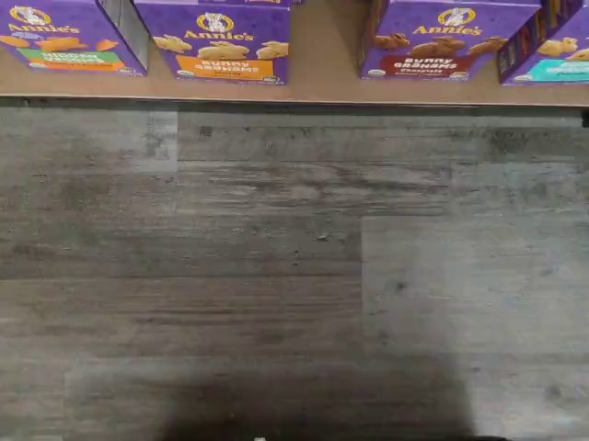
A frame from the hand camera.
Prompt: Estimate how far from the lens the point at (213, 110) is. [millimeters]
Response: 754

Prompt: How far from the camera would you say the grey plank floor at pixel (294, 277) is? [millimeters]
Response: 741

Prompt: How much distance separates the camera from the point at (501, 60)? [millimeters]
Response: 686

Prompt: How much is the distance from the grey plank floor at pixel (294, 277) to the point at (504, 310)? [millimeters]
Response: 285

